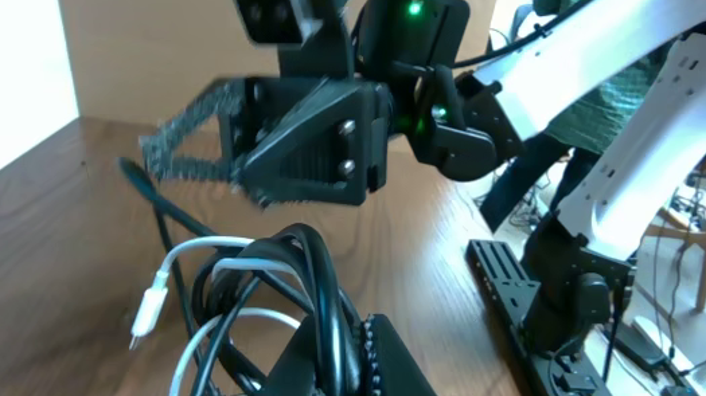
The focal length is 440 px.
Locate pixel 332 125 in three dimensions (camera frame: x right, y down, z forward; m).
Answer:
(-0.010, -0.036, 0.213)

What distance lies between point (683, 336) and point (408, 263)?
5.755ft

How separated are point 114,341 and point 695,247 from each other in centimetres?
267.0

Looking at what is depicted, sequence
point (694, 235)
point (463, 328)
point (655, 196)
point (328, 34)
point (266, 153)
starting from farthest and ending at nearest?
point (694, 235), point (463, 328), point (655, 196), point (328, 34), point (266, 153)

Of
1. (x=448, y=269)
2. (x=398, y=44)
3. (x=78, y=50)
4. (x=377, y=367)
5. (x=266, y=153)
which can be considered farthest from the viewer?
(x=78, y=50)

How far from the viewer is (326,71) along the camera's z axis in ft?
0.844

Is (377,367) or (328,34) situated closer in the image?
(377,367)

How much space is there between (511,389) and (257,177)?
0.403m

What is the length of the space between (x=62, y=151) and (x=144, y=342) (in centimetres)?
49.9

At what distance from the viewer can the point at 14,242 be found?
0.542 meters

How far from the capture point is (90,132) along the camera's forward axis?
0.845 m

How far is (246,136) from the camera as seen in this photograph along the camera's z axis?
267 mm

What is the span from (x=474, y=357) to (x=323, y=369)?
0.466 metres

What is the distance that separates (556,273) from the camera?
1.391ft

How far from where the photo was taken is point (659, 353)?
1.643 m

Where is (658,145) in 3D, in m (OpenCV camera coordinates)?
(0.252, -0.043, 0.360)

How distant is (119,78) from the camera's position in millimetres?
855

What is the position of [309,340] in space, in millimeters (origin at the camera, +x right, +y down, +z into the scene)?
(-8, 26, 79)

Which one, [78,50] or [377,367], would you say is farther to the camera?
[78,50]

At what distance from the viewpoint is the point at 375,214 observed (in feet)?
2.415

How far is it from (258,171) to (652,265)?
2525 millimetres

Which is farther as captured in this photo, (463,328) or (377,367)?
(463,328)

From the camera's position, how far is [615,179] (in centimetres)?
38.9
